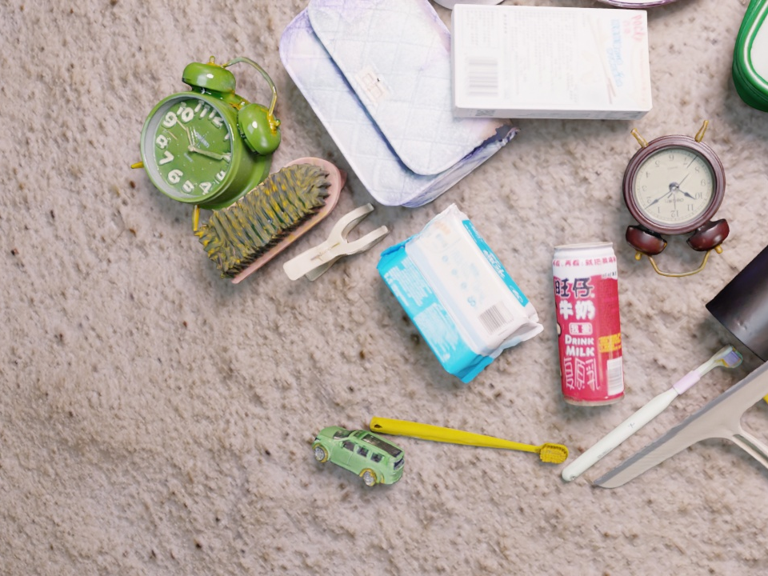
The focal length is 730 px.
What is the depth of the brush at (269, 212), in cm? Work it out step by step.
Edges: (210, 260), (336, 166)
Physical size parallel to the image plane ~ 14.4 cm
Size in the image = sqrt((336 - 210)**2 + (260 - 166)**2) = 157 px
Depth = focal length * physical size / size in the image = 730 * 14.4 / 157 = 67.0 cm
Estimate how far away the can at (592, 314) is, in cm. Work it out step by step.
Edges: (583, 243), (593, 406)
Physical size parallel to the image plane ~ 13.8 cm
Size in the image = sqrt((593 - 583)**2 + (406 - 243)**2) = 163 px
Depth = focal length * physical size / size in the image = 730 * 13.8 / 163 = 61.8 cm
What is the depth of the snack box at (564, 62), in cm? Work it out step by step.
Edges: (451, 61), (649, 63)
Physical size parallel to the image plane ~ 15.7 cm
Size in the image = sqrt((649 - 451)**2 + (63 - 61)**2) = 198 px
Depth = focal length * physical size / size in the image = 730 * 15.7 / 198 = 57.9 cm
